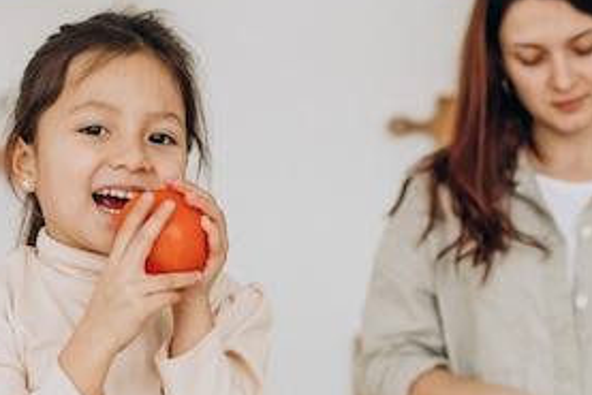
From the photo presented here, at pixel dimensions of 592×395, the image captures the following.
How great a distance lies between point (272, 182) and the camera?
3.83 metres

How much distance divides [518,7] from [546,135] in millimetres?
218

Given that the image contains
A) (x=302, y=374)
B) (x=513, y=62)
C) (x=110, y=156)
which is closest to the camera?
(x=110, y=156)

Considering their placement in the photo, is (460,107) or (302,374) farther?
(302,374)

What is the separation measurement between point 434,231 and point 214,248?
0.82 m

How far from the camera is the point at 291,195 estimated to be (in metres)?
3.83

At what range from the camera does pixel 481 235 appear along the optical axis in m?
2.15

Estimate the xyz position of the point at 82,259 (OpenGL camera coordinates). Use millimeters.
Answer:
(-211, -62, -1545)

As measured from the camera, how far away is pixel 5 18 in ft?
12.7

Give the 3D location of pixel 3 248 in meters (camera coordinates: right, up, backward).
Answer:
(-0.72, -0.13, -3.88)

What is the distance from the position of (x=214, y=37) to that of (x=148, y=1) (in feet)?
0.59

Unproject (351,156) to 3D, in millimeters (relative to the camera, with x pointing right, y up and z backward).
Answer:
(138, 101, -3829)

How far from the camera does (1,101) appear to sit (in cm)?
367

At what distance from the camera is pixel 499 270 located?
216 cm

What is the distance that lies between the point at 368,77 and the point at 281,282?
553 mm

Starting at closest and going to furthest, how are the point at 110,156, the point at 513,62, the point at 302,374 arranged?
the point at 110,156, the point at 513,62, the point at 302,374

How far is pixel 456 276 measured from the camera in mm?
2185

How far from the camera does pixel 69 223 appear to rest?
1.53 meters

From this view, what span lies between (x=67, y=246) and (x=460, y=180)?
0.78 m

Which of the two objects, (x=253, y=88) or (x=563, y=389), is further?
(x=253, y=88)

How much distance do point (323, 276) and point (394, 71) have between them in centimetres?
54

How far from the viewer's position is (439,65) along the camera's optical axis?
12.5 feet

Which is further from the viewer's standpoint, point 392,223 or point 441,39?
point 441,39
